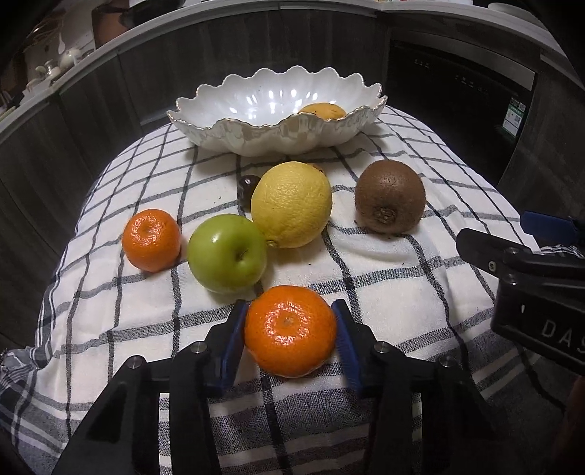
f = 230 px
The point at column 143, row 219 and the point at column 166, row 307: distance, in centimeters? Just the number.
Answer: 6
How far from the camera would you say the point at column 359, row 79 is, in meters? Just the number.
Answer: 0.26
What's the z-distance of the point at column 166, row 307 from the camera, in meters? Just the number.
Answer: 0.13
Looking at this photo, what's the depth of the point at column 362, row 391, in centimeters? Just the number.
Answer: 6
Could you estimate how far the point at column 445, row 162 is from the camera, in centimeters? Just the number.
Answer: 23
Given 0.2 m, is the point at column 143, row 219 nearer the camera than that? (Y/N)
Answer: Y
